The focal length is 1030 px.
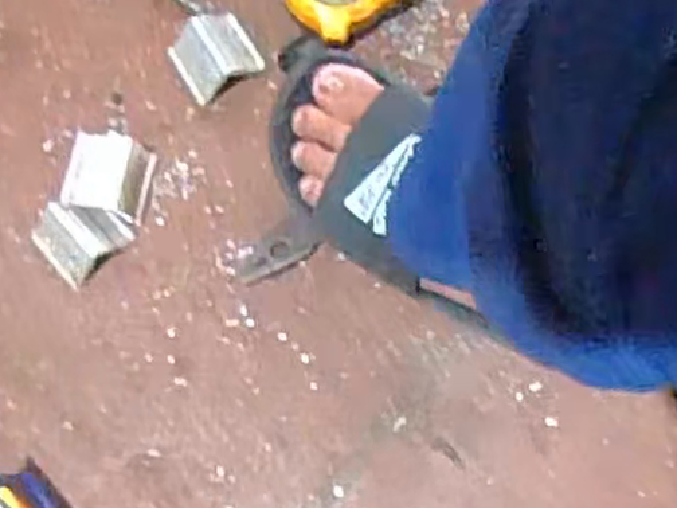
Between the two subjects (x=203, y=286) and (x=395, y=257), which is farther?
(x=203, y=286)

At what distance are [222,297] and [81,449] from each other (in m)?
0.124

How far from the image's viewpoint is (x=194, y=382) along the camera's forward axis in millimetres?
647

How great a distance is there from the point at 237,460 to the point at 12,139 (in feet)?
0.838

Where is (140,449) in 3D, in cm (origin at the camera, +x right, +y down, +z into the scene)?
(-12.0, 11.8, 63.7)

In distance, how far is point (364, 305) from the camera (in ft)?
2.106

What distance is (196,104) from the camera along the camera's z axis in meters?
0.685

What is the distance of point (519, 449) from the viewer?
0.623 metres

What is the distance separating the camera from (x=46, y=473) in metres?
0.635

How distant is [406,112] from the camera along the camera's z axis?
1.967 ft

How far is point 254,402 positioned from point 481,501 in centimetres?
15.1

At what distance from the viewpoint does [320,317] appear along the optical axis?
25.38 inches

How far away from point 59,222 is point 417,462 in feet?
0.873

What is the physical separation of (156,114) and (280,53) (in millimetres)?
91

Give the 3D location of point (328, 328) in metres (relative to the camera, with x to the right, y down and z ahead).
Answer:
(-0.006, 0.046, 0.644)

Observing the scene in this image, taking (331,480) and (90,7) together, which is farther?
(90,7)

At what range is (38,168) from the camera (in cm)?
68.1

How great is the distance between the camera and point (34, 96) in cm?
68.8

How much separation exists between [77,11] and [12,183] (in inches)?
4.90

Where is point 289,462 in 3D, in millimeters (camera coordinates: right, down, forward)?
(-30, 127, 633)
